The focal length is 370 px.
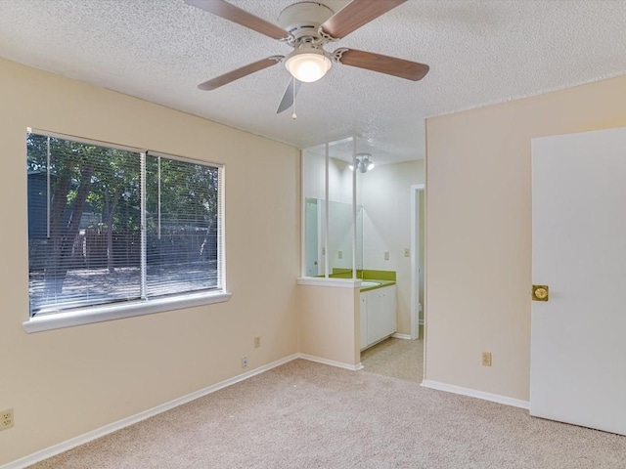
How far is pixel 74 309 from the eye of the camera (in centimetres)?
248

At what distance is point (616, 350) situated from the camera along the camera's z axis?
2.40 m

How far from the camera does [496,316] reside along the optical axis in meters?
2.95

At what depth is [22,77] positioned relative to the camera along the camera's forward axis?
222 cm

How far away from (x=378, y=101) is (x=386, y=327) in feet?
9.74

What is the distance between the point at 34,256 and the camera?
7.50 ft

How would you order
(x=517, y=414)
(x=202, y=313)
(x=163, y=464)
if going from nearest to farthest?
1. (x=163, y=464)
2. (x=517, y=414)
3. (x=202, y=313)

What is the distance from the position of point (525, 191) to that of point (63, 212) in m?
3.26

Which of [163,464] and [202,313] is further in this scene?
[202,313]

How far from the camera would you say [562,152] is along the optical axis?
2.58 meters

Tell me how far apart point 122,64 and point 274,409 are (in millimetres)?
2583

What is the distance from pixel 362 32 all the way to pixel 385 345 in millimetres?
3705

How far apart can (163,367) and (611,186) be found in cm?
341

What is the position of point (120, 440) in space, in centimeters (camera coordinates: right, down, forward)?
(-125, 134, 243)

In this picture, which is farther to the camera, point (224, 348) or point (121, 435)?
point (224, 348)

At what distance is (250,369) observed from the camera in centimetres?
360

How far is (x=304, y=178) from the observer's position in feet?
14.1

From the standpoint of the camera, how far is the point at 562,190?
258cm

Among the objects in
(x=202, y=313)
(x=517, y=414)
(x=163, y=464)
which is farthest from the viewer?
(x=202, y=313)

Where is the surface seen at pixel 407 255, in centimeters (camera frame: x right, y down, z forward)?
(125, 28, 496)

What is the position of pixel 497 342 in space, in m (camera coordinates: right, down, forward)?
(1.45, 0.85, 2.94)

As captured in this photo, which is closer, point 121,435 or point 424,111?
point 121,435

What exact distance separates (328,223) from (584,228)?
2423mm
